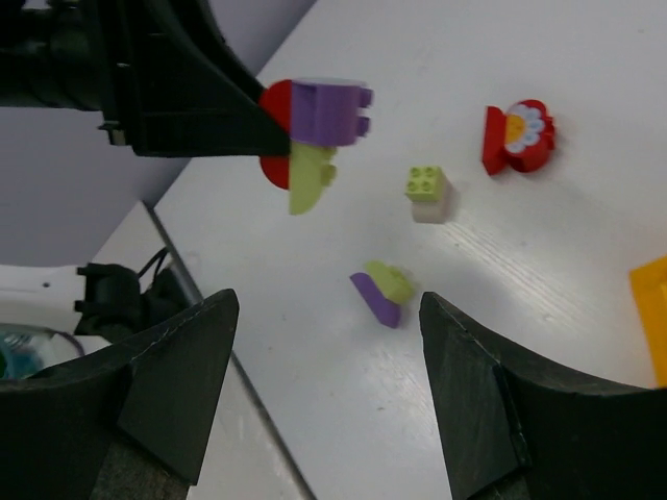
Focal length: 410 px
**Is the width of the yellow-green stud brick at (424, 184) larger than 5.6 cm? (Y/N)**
N

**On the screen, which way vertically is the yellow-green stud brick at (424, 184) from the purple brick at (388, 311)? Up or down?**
up

